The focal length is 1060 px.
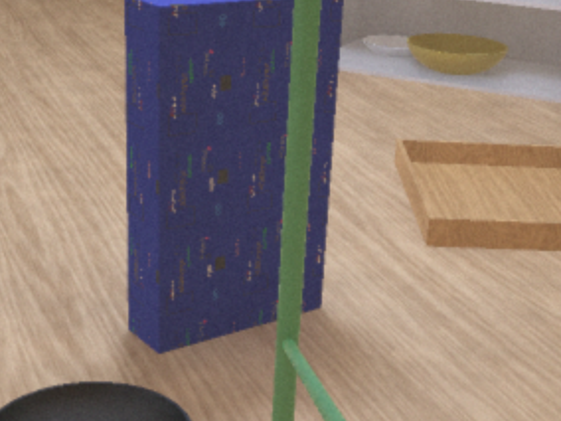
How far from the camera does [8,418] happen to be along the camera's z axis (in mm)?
814

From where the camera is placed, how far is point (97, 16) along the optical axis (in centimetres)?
245.7

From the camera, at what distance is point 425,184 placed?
1.46 metres

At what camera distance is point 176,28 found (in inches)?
34.81

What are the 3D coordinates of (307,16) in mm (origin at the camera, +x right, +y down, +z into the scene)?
(11, -77, 427)

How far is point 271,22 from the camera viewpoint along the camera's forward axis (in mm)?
939

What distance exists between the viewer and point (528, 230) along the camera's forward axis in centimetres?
125.8

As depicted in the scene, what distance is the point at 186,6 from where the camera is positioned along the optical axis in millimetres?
883

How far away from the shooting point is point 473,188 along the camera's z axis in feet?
4.79

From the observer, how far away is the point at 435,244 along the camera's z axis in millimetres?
1262

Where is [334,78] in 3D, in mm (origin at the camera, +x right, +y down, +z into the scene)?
(51, -123, 1003)

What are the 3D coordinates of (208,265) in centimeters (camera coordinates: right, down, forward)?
(-6.7, 5.1, 98.3)
